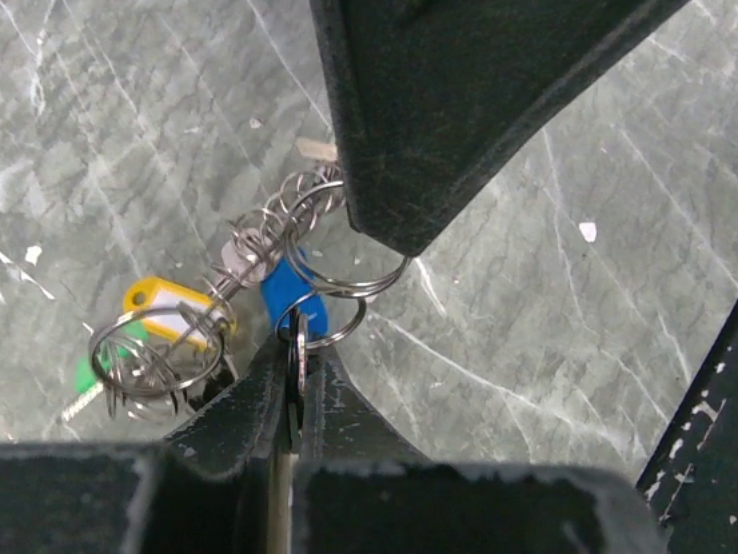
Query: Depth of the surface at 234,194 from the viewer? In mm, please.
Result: 251 mm.
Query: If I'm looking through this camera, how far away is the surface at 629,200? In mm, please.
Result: 280 mm.
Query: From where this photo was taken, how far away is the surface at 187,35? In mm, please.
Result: 270 mm.
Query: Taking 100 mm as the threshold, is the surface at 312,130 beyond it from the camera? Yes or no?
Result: Yes.
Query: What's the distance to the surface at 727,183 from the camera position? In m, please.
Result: 0.291 m.
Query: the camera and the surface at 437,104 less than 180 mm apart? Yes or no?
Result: Yes.
